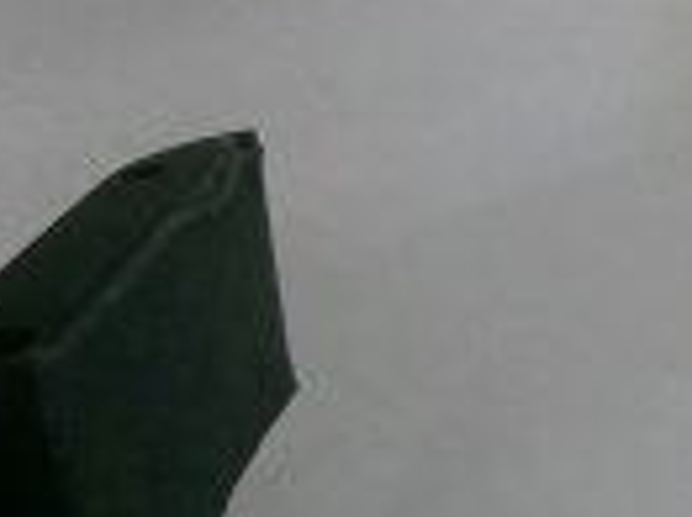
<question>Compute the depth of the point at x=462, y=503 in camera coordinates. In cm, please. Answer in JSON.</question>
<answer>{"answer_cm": 14.9}</answer>
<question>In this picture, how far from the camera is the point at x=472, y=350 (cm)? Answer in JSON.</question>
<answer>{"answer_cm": 15.8}</answer>
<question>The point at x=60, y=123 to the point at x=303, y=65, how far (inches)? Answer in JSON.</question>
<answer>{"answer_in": 1.3}</answer>
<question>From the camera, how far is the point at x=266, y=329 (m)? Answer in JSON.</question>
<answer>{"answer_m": 0.106}</answer>
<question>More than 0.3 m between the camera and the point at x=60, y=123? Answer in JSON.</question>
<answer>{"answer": false}</answer>
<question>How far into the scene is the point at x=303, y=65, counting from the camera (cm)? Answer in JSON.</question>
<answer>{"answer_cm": 17.1}</answer>
